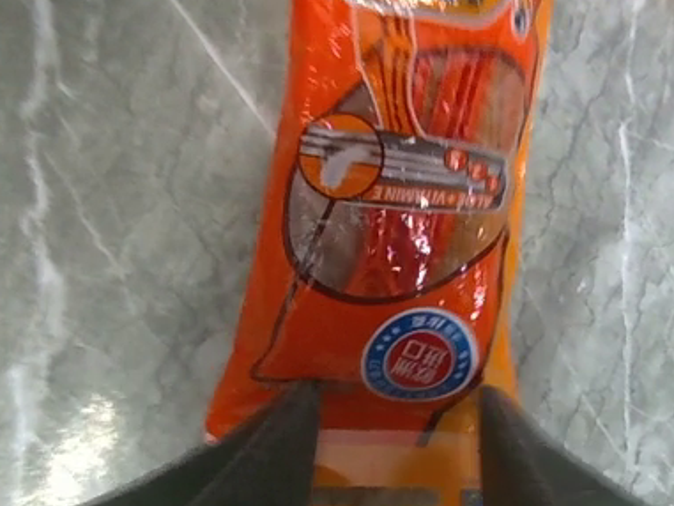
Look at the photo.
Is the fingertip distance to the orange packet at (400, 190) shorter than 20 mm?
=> no
